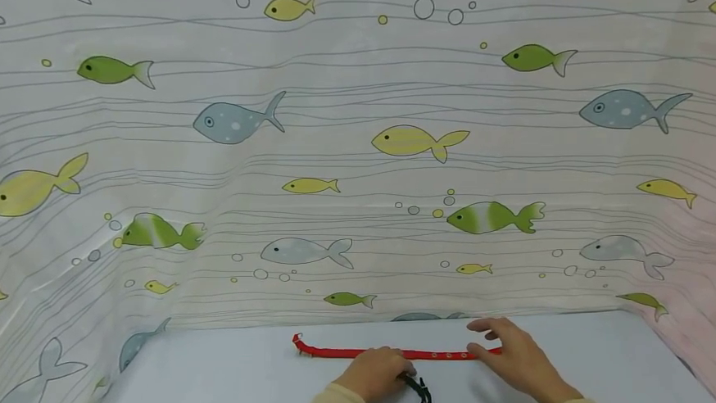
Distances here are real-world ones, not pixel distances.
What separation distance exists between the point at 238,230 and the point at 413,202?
304 millimetres

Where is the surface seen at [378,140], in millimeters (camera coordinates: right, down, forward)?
(31, -103, 591)

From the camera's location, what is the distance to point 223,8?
1.562ft

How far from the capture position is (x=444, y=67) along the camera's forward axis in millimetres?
540

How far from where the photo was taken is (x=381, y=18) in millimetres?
508

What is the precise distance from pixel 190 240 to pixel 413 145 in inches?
15.70

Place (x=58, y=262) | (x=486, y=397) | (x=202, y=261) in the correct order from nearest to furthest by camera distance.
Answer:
(x=58, y=262), (x=486, y=397), (x=202, y=261)

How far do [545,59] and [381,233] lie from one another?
0.385 metres

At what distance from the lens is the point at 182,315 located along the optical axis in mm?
764

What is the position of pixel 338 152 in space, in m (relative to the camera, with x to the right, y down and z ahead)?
(-0.030, -0.083, 0.600)

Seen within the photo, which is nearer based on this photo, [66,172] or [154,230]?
[66,172]

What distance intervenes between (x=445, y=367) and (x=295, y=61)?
1.981ft

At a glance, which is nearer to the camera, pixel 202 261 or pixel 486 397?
pixel 486 397

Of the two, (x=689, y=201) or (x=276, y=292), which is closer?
(x=689, y=201)

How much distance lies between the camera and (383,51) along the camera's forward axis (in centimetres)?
52.9

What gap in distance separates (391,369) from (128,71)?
58.9cm

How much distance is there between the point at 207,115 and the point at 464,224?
17.57 inches

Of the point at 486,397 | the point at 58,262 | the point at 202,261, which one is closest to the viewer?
the point at 58,262

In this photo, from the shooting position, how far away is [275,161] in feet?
1.983

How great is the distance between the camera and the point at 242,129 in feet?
1.810

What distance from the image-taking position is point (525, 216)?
666 millimetres

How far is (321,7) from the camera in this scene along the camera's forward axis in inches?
19.37

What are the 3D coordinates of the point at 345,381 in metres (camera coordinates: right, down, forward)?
(-0.017, 0.290, 0.544)
